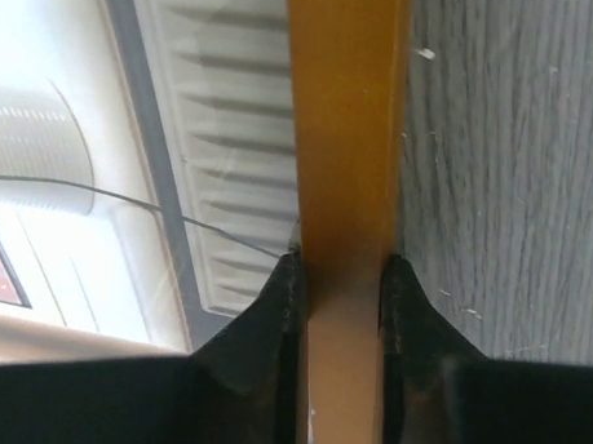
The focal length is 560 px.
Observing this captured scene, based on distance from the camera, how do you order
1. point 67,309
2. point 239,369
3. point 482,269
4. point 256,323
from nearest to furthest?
point 239,369 → point 256,323 → point 482,269 → point 67,309

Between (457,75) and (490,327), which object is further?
(490,327)

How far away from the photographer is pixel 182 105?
13.7 cm

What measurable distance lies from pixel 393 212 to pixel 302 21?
0.05 metres

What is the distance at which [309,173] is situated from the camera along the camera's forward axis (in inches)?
4.57

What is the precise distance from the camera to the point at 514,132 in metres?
0.12

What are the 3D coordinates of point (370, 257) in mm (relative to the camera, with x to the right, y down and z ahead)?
(17, 8, 126)

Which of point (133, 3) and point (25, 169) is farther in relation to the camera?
point (25, 169)

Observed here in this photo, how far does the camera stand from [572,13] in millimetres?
99

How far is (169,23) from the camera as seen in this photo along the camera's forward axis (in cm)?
12.4

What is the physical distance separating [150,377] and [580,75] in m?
0.10

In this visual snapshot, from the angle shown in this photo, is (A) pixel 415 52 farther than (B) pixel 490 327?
No

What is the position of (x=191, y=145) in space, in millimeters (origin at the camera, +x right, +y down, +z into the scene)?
(-26, -20, 144)

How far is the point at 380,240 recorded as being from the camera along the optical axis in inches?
4.83

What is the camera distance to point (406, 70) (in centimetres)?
11.5

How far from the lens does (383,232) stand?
0.12 m

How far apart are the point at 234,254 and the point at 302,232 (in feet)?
0.14

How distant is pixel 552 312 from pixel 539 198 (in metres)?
0.04

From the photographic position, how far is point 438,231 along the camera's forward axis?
0.14 metres

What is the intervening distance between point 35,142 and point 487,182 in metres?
0.12

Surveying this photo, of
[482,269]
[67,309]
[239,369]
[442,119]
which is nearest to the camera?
[239,369]

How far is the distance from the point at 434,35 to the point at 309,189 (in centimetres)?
4.1

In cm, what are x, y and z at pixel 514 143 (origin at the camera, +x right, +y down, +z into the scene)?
(4.8, -1.7, 11.9)
